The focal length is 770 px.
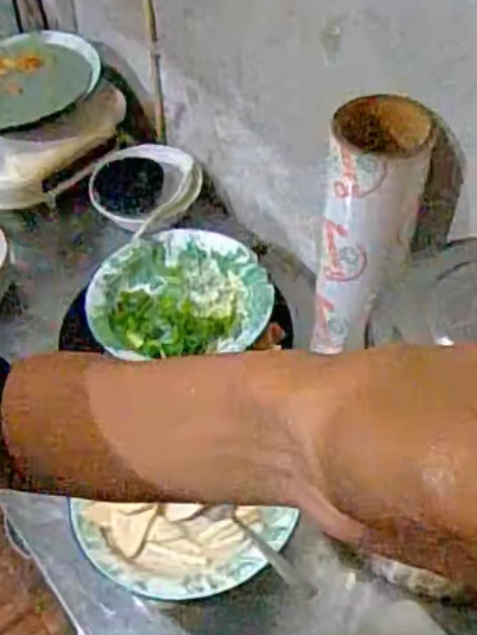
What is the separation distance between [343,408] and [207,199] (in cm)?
92.9

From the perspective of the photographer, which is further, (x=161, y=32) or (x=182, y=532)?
(x=161, y=32)

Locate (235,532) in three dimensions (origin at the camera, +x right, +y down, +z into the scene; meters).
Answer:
(-0.005, 0.195, 0.684)

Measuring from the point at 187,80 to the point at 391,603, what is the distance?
668 mm

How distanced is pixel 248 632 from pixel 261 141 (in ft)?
1.877

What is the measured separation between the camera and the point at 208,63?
3.130ft

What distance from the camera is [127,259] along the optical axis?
95.9cm

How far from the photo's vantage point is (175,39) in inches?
38.46

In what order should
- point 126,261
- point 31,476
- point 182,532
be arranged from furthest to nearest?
point 126,261
point 182,532
point 31,476

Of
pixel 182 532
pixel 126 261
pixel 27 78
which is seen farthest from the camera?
pixel 27 78

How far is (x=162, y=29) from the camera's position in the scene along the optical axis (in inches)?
39.02

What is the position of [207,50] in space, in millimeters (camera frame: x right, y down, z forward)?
(-41, -317, 948)

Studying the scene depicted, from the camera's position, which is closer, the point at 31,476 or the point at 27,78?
the point at 31,476

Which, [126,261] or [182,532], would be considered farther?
[126,261]

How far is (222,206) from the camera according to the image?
107.8 cm

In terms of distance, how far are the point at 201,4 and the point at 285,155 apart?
0.197m

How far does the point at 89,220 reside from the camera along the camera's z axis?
3.514 ft

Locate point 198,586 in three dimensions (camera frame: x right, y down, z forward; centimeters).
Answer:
(-3.5, 23.1, 64.5)

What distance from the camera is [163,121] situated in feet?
3.535

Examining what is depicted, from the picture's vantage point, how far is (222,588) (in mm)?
642

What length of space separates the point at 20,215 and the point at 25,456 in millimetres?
809

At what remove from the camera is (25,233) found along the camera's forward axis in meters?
1.095

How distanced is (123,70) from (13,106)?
179 mm
